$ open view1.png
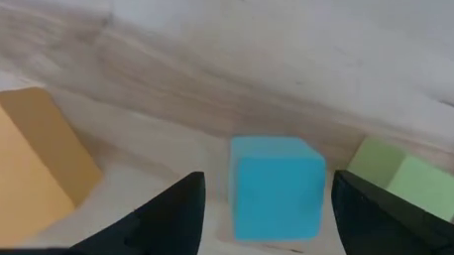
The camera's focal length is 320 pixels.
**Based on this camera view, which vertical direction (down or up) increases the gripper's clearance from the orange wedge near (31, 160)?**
Down

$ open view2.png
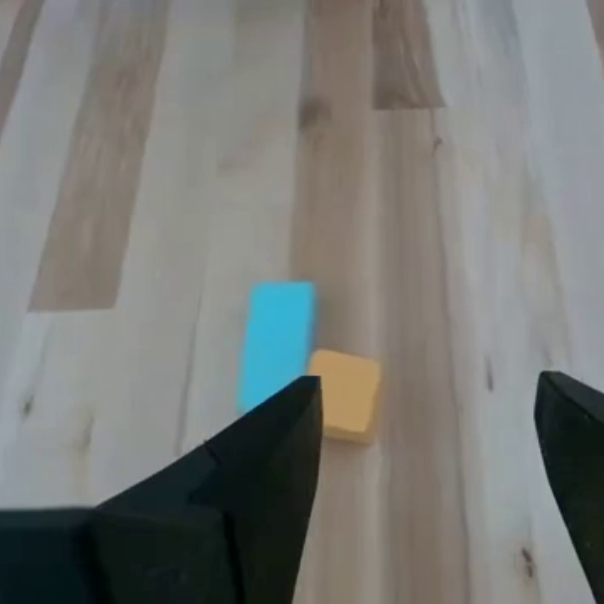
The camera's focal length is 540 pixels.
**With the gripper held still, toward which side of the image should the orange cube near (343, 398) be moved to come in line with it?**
Right

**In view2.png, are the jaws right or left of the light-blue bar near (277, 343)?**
Right

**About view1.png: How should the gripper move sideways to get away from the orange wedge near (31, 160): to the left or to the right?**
Right

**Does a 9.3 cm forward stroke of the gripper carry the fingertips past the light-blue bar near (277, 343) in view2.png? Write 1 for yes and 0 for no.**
0

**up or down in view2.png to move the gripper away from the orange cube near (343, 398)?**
Up

